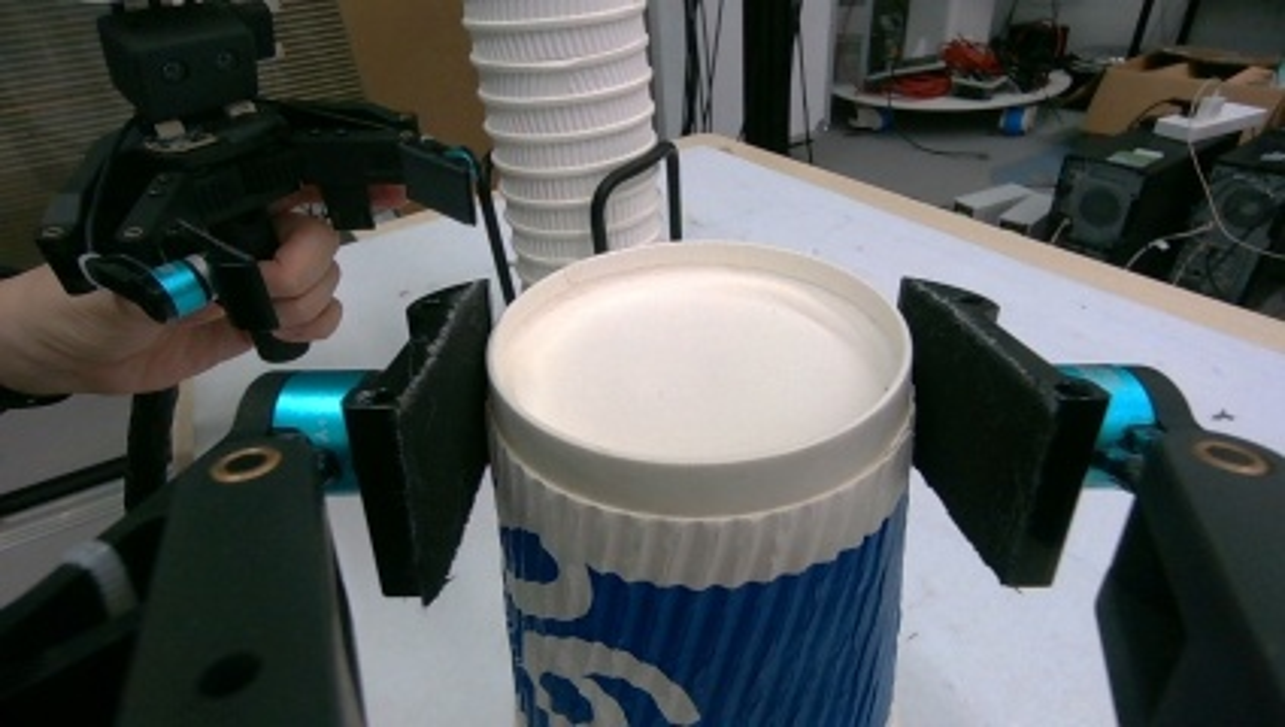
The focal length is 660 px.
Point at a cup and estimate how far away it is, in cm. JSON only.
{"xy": [698, 501], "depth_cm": 7.3}
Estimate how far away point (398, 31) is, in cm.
171.6
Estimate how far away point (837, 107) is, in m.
2.90
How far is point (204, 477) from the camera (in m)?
0.07
